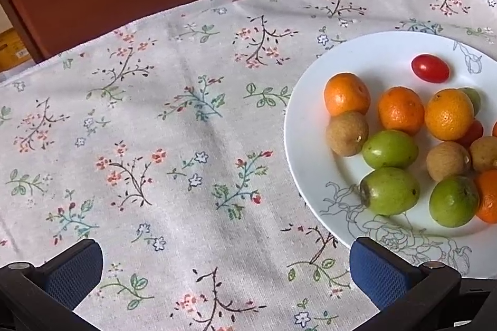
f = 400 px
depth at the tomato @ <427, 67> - 26.4 centimetres
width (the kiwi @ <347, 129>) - 2.7 centimetres
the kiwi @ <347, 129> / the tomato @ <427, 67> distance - 9.6 centimetres
